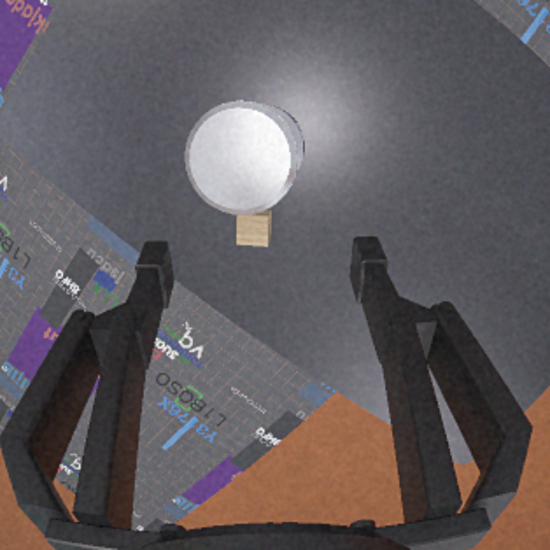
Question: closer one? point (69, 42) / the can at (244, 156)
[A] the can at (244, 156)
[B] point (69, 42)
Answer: [A]

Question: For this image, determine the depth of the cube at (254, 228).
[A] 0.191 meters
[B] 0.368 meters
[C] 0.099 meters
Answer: [B]

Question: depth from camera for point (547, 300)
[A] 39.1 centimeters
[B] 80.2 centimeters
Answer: [A]

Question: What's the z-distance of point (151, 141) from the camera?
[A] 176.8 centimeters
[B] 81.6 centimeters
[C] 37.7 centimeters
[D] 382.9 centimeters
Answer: [C]

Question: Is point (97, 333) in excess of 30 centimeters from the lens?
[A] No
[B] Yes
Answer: [A]

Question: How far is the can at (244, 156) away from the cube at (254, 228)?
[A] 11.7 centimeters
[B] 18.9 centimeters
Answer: [A]

